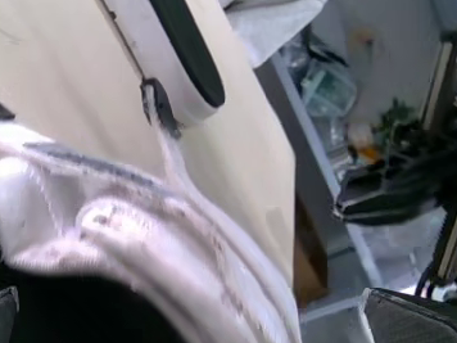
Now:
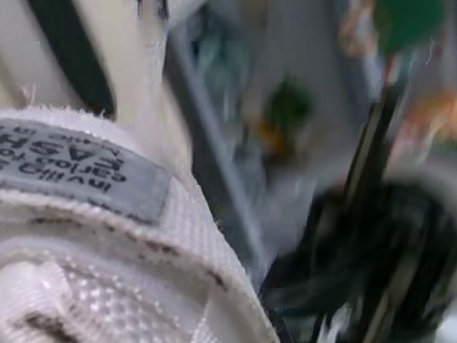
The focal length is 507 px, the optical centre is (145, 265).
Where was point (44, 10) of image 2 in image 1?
[167, 20]
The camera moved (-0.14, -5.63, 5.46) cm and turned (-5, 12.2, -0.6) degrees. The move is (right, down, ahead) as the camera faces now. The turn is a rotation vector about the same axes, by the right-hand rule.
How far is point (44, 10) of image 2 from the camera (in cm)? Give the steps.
Same point in image 1: (167, 20)
Lens distortion: small
Without the rotation = (167, 20) rotated by (5, -12.2, 0.6) degrees = (60, -41)
Disparity in y = -41 - 10 = -51 px
Pixels from centre = -41 - 265 = -306 px
Depth = (focal length · move down - pixels from centre · move ahead) / disparity = (507 · (-5.63) - (-306) · 5.46) / (-51) = (-2854.41 - (-1670.76)) / (-51) = -1183.65 / (-51) = 23.2 cm
